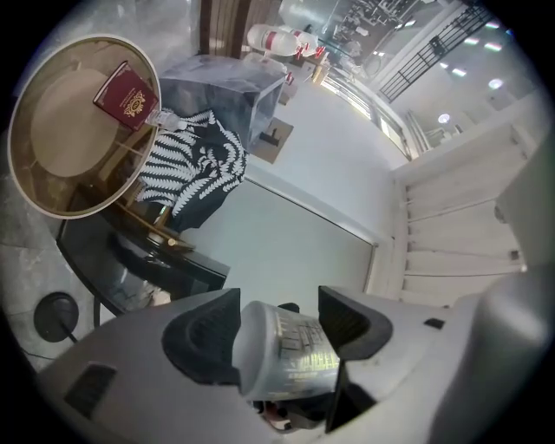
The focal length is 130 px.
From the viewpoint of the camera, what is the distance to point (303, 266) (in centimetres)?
117.0

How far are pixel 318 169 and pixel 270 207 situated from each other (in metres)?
0.609

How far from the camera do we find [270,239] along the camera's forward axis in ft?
3.721

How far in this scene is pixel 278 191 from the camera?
4.097 ft

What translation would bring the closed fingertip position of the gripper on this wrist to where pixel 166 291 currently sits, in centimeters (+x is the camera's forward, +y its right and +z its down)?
(25.6, -43.0, 21.2)

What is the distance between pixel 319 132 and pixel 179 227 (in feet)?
5.450

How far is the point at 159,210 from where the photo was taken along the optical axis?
1.680ft

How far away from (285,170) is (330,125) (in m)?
1.113

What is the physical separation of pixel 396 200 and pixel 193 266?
7.740ft

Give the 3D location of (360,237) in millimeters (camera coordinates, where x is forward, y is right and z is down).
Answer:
(1456, 1005, 194)

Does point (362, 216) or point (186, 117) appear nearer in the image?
point (186, 117)

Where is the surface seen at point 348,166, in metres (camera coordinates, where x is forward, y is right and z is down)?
(1.348, 0.805, -0.648)

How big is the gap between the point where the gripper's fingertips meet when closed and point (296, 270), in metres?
1.114

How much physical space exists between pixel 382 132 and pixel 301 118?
217.8 cm

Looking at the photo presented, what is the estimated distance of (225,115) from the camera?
625 millimetres

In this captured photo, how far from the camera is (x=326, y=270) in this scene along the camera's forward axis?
122.8 centimetres

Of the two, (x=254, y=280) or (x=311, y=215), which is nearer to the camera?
(x=254, y=280)

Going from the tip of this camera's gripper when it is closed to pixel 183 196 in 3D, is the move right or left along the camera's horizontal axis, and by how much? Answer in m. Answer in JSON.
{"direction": "left", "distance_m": 0.426}

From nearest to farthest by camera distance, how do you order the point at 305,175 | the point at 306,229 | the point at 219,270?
the point at 219,270 → the point at 305,175 → the point at 306,229

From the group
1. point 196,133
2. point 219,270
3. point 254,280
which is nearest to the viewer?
point 219,270

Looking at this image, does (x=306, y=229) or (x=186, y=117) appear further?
(x=306, y=229)

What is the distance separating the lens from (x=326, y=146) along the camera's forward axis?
130.9 cm

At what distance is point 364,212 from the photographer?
4.241 ft

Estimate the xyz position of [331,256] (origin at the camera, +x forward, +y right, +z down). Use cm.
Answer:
(128.1, 54.9, 36.3)

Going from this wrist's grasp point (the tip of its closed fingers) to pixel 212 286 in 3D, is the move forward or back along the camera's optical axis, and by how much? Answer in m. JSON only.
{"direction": "forward", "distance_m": 0.312}

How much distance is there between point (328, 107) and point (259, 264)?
2.375 metres

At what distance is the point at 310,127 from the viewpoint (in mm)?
1312
